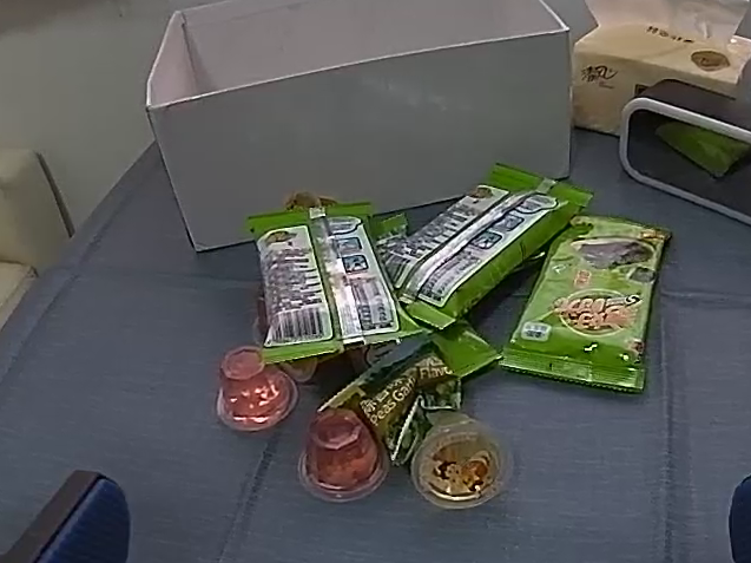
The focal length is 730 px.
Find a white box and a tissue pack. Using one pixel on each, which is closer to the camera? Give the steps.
White box: at (387, 89), depth: about 46.5 cm
Tissue pack: at (656, 25), depth: about 53.1 cm
Comparison: 46.5 < 53.1
Answer: white box
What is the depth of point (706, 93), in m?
0.483
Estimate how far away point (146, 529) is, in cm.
33.9
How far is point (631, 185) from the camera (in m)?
0.524
